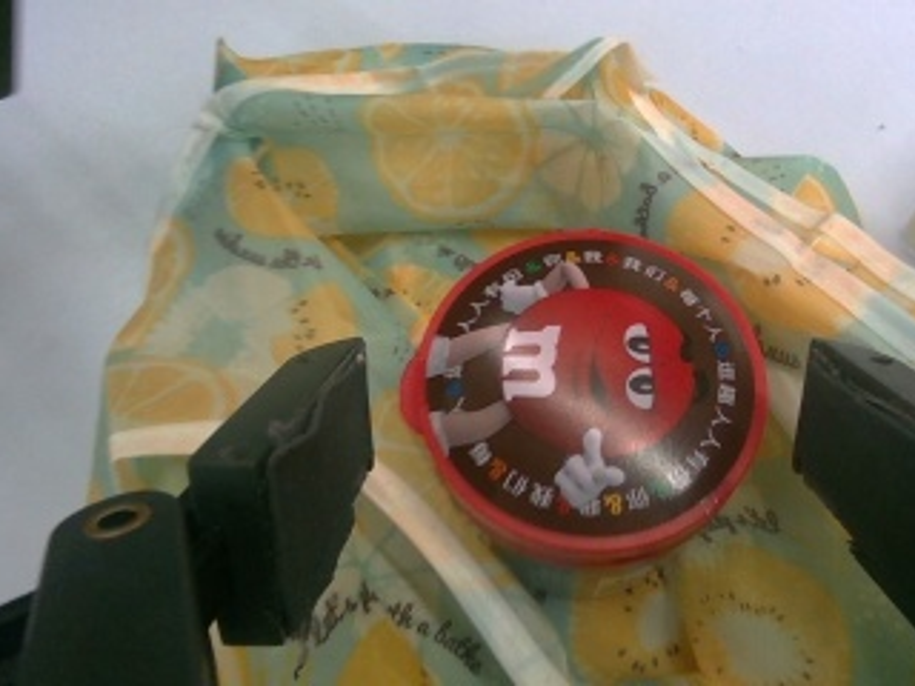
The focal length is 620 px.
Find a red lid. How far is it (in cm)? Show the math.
Position in the image: (584, 387)
Edge pixels: (468, 274), (711, 516)
Span in pixels = √((711 - 468)² + (516 - 274)²) = 343 px
True span ≈ 6.4 cm
Distance from the camera = focal length × true span / span in pixels = 620 × 6.4 / 343 = 11.6 cm
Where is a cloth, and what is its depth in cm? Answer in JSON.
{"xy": [387, 158], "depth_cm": 18.5}
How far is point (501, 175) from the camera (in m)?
0.18
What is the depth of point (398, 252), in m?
0.19
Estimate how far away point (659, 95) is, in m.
0.22
